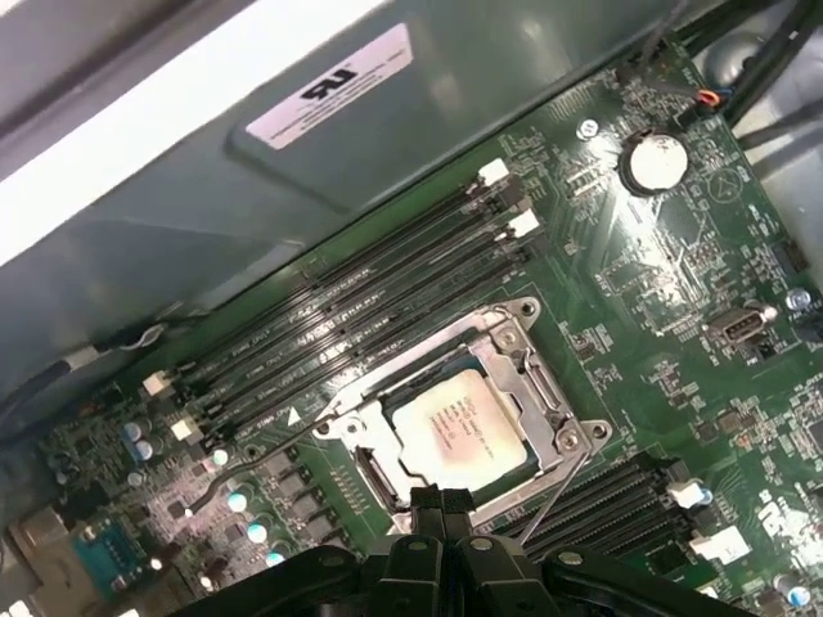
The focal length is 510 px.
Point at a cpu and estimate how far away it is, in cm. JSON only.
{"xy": [461, 432], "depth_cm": 19.7}
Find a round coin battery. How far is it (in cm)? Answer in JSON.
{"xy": [655, 160], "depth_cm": 18.4}
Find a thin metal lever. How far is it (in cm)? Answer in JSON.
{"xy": [556, 491], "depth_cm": 20.5}
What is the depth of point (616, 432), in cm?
20.2
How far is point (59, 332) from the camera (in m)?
0.136
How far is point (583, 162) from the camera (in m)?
0.192
